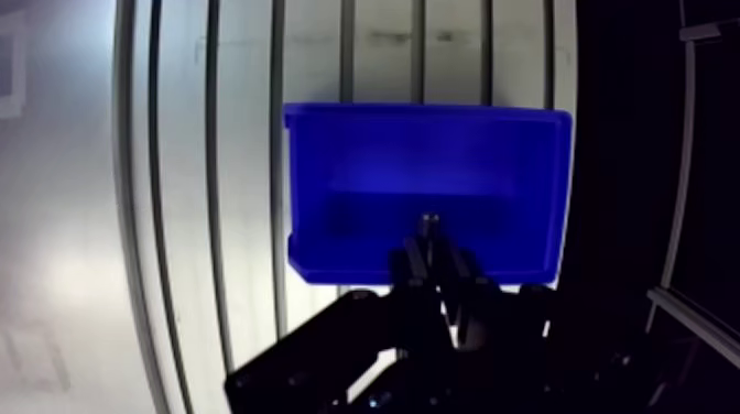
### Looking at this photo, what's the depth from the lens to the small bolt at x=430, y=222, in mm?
185 mm

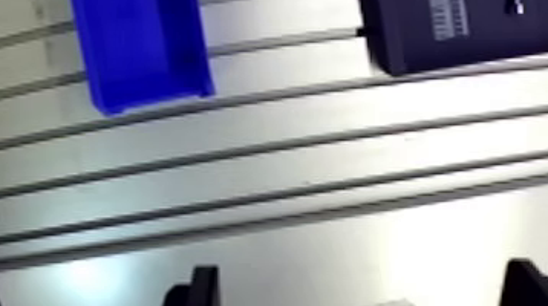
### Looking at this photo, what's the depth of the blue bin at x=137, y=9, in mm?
521 mm

